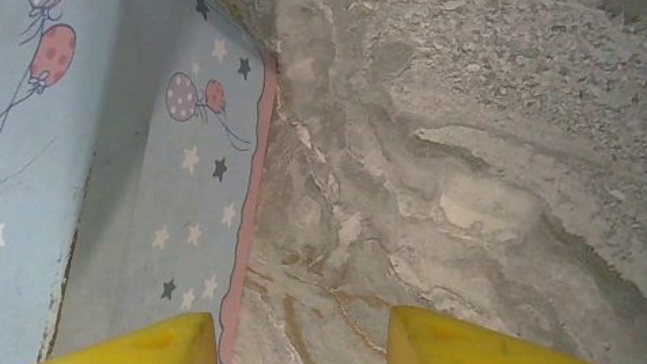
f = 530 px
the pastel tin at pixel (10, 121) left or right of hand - Left
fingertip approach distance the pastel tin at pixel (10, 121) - 3 centimetres
